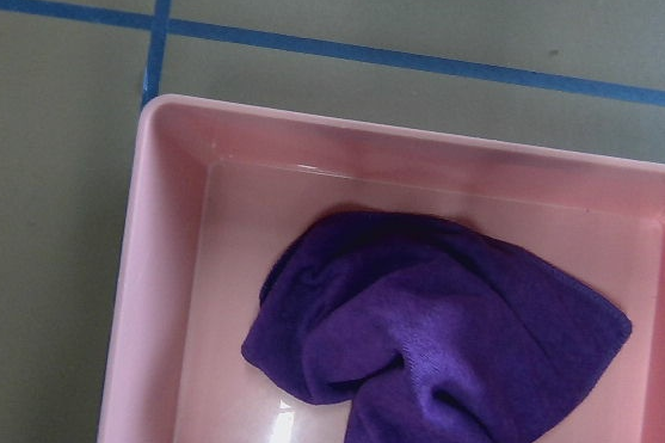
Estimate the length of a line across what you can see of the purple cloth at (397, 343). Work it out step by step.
True size ≈ 19.0 cm
Edges: (275, 264), (538, 436)
Size in the image = sqrt((538 - 275)^2 + (436 - 264)^2) = 314 px
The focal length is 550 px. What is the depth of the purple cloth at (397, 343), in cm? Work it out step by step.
Distance = focal length * true size / size in the image = 550 * 19.0 / 314 = 33.3 cm
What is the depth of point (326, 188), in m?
0.353
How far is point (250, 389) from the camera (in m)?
0.349
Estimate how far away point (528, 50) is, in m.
0.366
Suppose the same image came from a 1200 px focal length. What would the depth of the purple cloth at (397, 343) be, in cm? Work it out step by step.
Distance = focal length * true size / size in the image = 1200 * 19.0 / 314 = 72.6 cm
